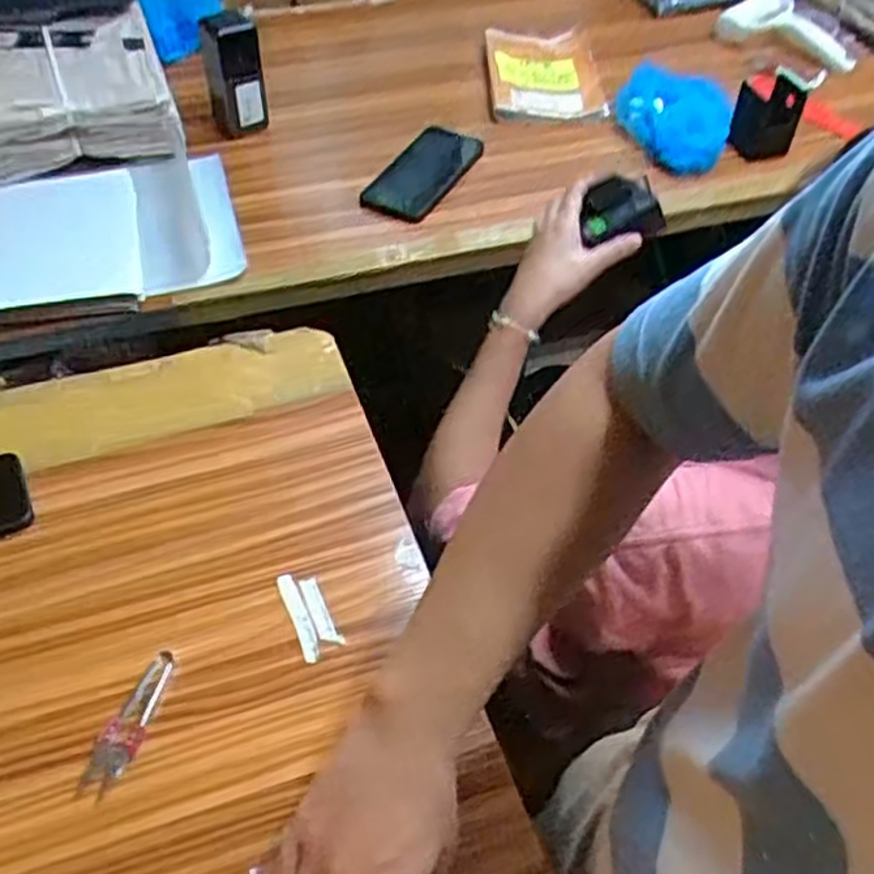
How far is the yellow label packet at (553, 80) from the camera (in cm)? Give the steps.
Edge pixels: (488, 75), (600, 76)
True size across the line of sight ≈ 14.7 cm
Apparent size = √((600 - 488)² + (76 - 75)²) = 112 px
Focal length ≈ 890 px
Distance from the camera = focal length · true size / apparent size = 890 · 14.7 / 112 = 116.8 cm
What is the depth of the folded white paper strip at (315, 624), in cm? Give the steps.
Edge pixels: (284, 574), (317, 661)
True size across the line of sight ≈ 7.0 cm
Apparent size = √((317 - 284)² + (661 - 574)²) = 93 px
Distance from the camera = focal length · true size / apparent size = 890 · 7.0 / 93 = 67.0 cm
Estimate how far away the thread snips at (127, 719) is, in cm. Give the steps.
Edge pixels: (175, 659), (78, 794)
True size across the line of sight ≈ 11.3 cm
Apparent size = √((175 - 78)² + (794 - 659)²) = 166 px
Distance from the camera = focal length · true size / apparent size = 890 · 11.3 / 166 = 60.6 cm
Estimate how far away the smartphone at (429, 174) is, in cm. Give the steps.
Edge pixels: (384, 215), (465, 134)
True size across the line of sight ≈ 13.4 cm
Apparent size = √((465 - 384)² + (215 - 134)²) = 115 px
Distance from the camera = focal length · true size / apparent size = 890 · 13.4 / 115 = 103.7 cm
